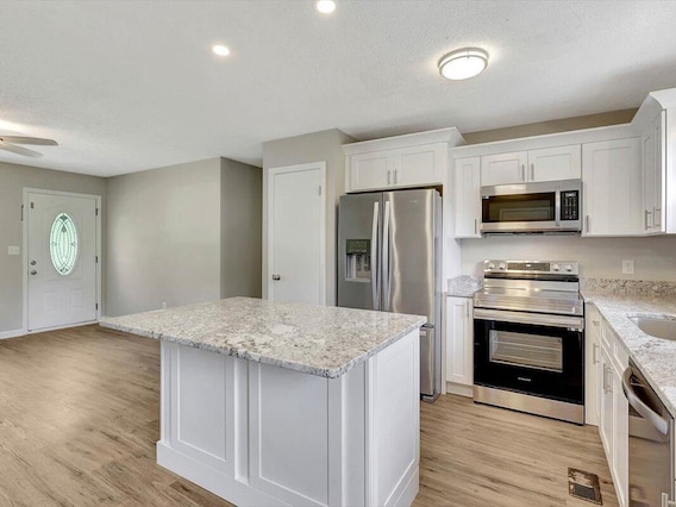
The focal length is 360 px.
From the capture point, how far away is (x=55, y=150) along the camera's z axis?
4254 mm

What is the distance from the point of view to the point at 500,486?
1.96 m

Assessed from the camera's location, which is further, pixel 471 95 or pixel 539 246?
pixel 539 246

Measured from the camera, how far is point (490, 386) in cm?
295

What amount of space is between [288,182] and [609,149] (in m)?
2.77

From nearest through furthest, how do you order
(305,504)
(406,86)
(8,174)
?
(305,504) → (406,86) → (8,174)

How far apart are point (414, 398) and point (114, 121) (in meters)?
3.49

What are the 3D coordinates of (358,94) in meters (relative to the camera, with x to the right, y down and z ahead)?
(0.15, -1.20, 2.69)

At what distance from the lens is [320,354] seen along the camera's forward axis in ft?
4.27

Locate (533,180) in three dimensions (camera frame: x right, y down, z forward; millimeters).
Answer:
(1638, -613, 3029)

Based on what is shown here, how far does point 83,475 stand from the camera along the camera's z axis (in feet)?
6.52

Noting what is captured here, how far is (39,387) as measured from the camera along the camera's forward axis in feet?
10.5

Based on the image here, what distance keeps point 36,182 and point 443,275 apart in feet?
19.1

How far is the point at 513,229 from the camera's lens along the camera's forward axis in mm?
3023

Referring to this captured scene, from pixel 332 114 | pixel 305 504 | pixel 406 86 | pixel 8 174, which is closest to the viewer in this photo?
pixel 305 504

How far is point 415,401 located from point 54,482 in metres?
2.03

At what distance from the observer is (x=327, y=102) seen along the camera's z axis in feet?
9.33

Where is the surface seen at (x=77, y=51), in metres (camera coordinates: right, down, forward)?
(-1.57, -1.21, 2.11)

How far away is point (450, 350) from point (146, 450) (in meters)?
2.43

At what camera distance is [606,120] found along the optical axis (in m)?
3.08

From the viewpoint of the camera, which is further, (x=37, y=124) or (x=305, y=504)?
(x=37, y=124)

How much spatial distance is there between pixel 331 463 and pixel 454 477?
0.96 metres
